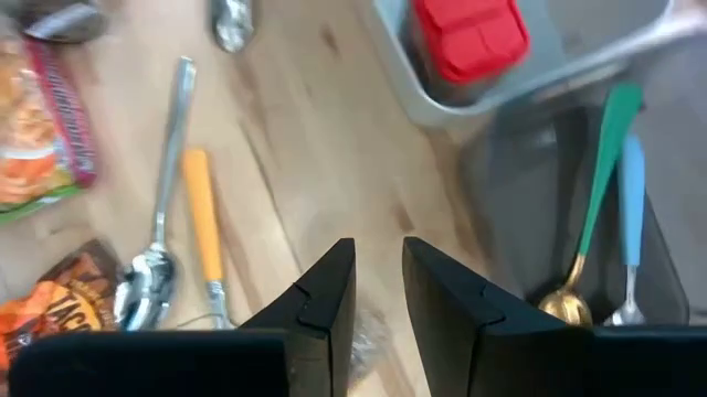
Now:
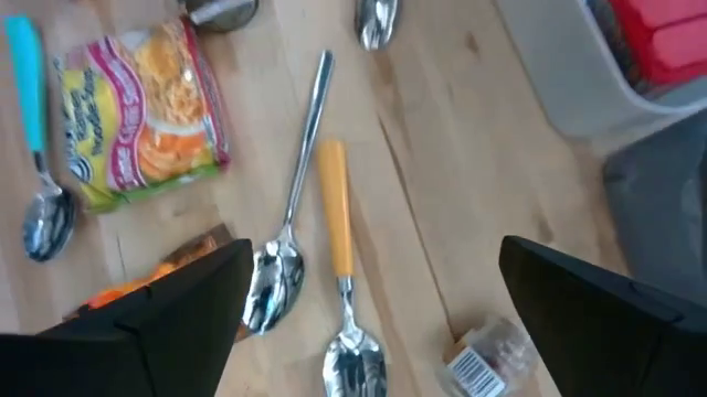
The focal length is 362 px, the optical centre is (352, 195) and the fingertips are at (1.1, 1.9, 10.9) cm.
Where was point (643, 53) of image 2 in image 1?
[437, 55]
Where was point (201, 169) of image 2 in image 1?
[61, 189]
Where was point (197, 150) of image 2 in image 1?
[49, 172]
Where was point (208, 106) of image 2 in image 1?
[59, 126]
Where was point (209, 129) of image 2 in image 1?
[60, 150]
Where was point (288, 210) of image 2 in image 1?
[157, 221]
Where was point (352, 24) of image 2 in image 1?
[211, 29]
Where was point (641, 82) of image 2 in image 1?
[441, 83]
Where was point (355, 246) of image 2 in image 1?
[224, 247]
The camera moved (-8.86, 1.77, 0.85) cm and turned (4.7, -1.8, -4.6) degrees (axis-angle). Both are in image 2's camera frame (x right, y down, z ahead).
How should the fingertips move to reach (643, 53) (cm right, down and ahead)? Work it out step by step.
In image 1: (437, 55)
Lens distortion: small
With the camera's turn undone = (437, 55) rotated by (-4.7, 1.8, 4.6) degrees = (456, 95)
Parallax in x = 456 - 643 = -187 px
Pixels from centre = 456 - 352 = 104 px
Depth = (focal length * move right - pixels from centre * move ahead) / parallax = (362 * (-8.86) - 104 * 0.85) / (-187) = (-3207.32 - 88.4) / (-187) = -3295.72 / (-187) = 17.6 cm
Right of the camera: about 14.4 cm
Down from the camera: about -7.0 cm
Offset = (right, down, depth) - fingertips = (14.4, -7.0, 17.6) - (1.1, 1.9, 10.9) = (13.3, -8.9, 6.7) cm
If I closed now, would that point be between the fingertips? no
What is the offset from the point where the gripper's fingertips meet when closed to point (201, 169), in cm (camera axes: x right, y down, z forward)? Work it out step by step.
In image 1: (61, 189)
Lens distortion: small
With the camera's turn undone = (61, 189) rotated by (-4.7, 1.8, 4.6) degrees = (80, 196)
Parallax in x = 80 - 201 = -121 px
Pixels from centre = 80 - 352 = -272 px
Depth = (focal length * move right - pixels from centre * move ahead) / parallax = (362 * (-8.86) - (-272) * 0.85) / (-121) = (-3207.32 - (-231.2)) / (-121) = -2976.12 / (-121) = 24.6 cm
Right of the camera = (x - centre x) * depth / focal length = (201 - 352) * 24.6 / 362 = -10.3 cm
Down from the camera = (y - centre y) * depth / focal length = (169 - 195) * 24.6 / 362 = -1.8 cm
Offset = (right, down, depth) - fingertips = (-10.3, -1.8, 24.6) - (1.1, 1.9, 10.9) = (-11.4, -3.7, 13.7) cm
If I closed now, would that point be between the fingertips? no
